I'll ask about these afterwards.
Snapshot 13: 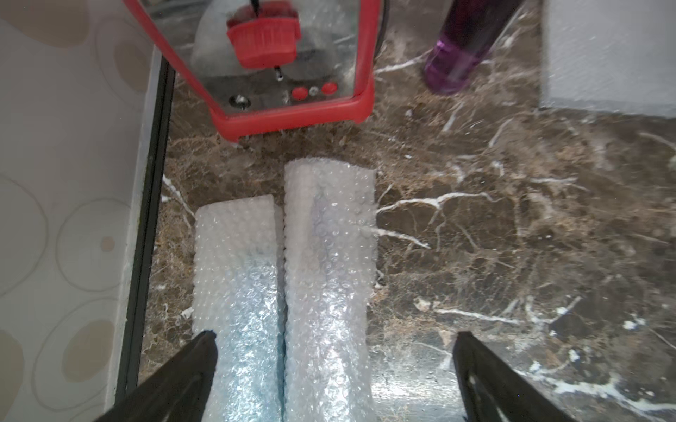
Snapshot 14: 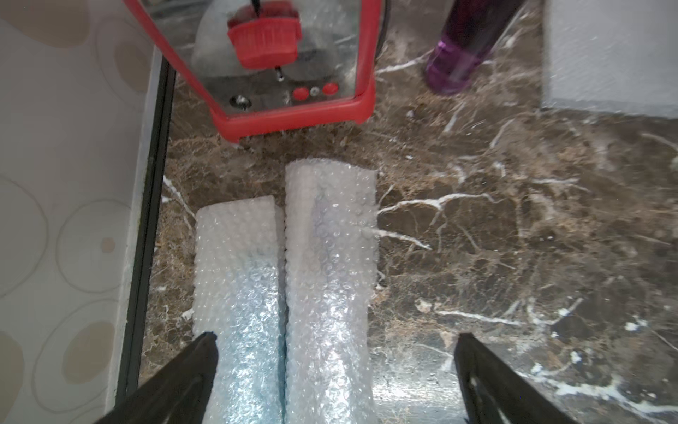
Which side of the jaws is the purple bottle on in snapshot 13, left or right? right
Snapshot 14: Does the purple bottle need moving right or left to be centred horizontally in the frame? left
